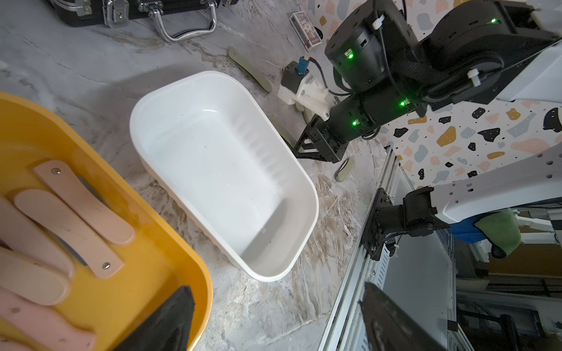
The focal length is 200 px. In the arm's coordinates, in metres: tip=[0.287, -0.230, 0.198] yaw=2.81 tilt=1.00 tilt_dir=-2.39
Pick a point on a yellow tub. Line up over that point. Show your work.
Yellow tub: at (195, 274)
Where the gripper would land: (203, 279)
Gap right in the image: about -0.003 m
Gap up in the image: about 0.003 m
Image right, in the arm's axes = (cos(yaw), sin(yaw)) = (cos(2.81), sin(2.81)) = (-0.946, 0.326)
Image up, in the arm's axes = (-sin(yaw), cos(yaw)) = (-0.326, -0.946)
Move = gap right * image right + gap up * image up = -0.003 * (-0.946, 0.326) + 0.003 * (-0.326, -0.946) = (0.002, -0.004) m
New position = tip + move = (0.287, -0.230) + (0.002, -0.004) = (0.289, -0.234) m
Distance to move = sqrt(0.002^2 + (-0.004)^2) = 0.004 m
Lined up already (within 0.02 m)? 0.004 < 0.02, so yes
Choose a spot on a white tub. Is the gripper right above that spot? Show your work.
White tub: at (311, 187)
Where the gripper would land: (203, 279)
Gap right in the image: about 0.150 m
Gap up in the image: about 0.115 m
Image right, in the arm's axes = (cos(yaw), sin(yaw)) = (cos(2.81), sin(2.81)) = (-0.946, 0.326)
Image up, in the arm's axes = (-sin(yaw), cos(yaw)) = (-0.326, -0.946)
Move = gap right * image right + gap up * image up = 0.150 * (-0.946, 0.326) + 0.115 * (-0.326, -0.946) = (-0.179, -0.060) m
New position = tip + move = (0.287, -0.230) + (-0.179, -0.060) = (0.108, -0.290) m
Distance to move = sqrt((-0.179)^2 + (-0.060)^2) = 0.189 m
Lined up (within 0.02 m)? 0.189 >= 0.02, so no
